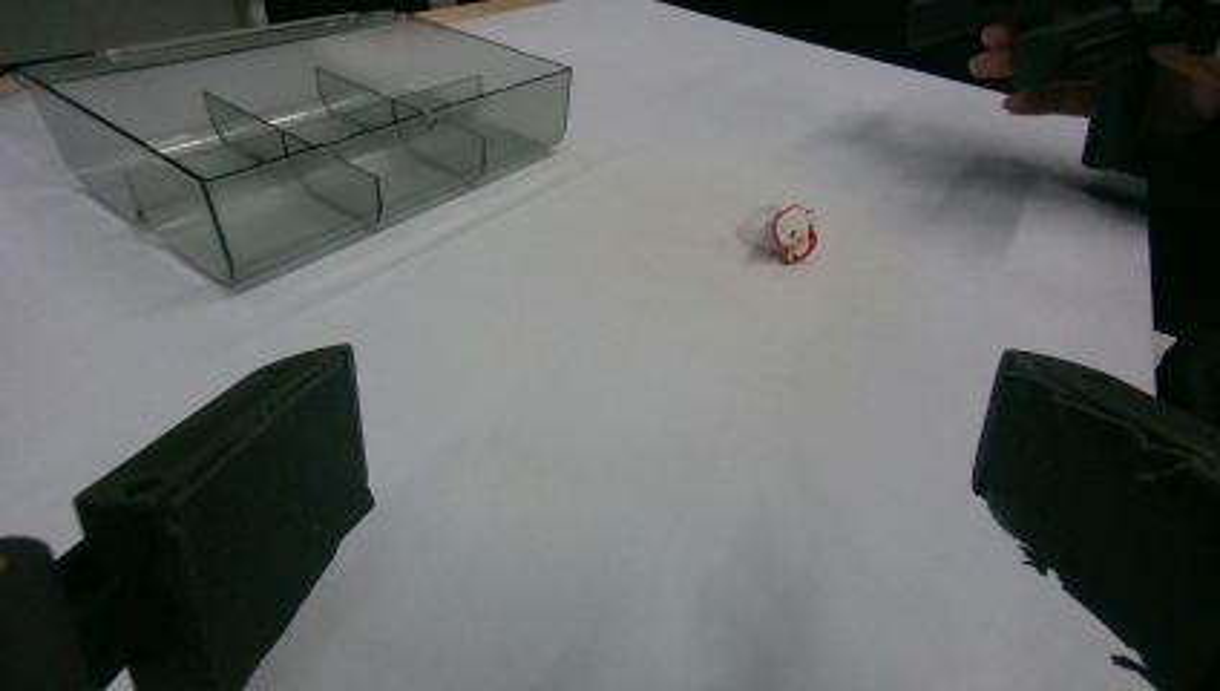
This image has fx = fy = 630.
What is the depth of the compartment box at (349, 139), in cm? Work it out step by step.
Physical size ~ 20.9 cm
Edges: (84, 181), (567, 106)
Apparent size = sqrt((567 - 84)**2 + (181 - 106)**2) = 489 px
Depth = focal length * physical size / apparent size = 630 * 20.9 / 489 = 26.9 cm
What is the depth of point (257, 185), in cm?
20.2
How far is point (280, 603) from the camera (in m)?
0.070
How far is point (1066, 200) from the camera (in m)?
0.368
